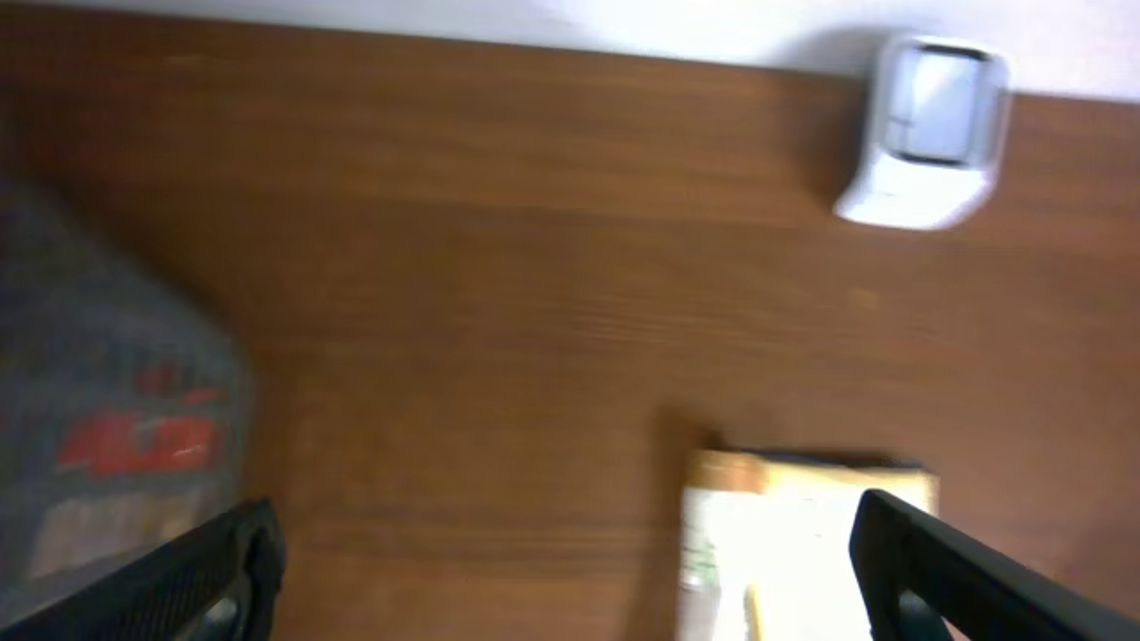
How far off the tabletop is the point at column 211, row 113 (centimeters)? 0.0 centimeters
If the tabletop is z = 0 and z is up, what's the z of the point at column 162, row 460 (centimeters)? 3.4 centimeters
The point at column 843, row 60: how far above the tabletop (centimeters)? 2.0 centimeters
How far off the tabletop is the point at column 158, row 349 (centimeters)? 3.5 centimeters
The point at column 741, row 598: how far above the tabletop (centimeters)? 1.9 centimeters
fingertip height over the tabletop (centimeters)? 33.5 centimeters
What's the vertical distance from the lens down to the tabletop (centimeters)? 43.5 centimeters
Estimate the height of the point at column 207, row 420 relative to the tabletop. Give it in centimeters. 3.0 centimeters
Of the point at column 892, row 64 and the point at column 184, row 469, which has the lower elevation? The point at column 184, row 469
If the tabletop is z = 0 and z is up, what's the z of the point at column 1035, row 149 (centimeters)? 0.0 centimeters
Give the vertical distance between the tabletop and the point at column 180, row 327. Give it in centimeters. 3.6 centimeters
